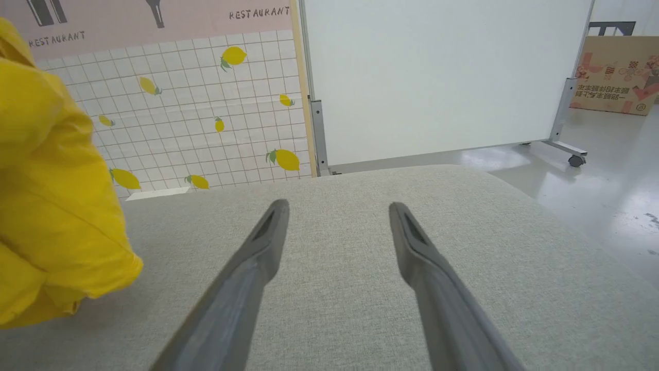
point column 150, row 330 observed depth: 20.0 centimetres.
point column 508, row 223 depth estimate: 30.4 centimetres.
straight-line distance point column 241, row 297 to point column 508, row 223: 33.9 centimetres.
far object point column 138, row 228 vs point column 241, row 297: Point column 138, row 228.
point column 91, row 17 or point column 358, row 288 farther away: Point column 91, row 17.
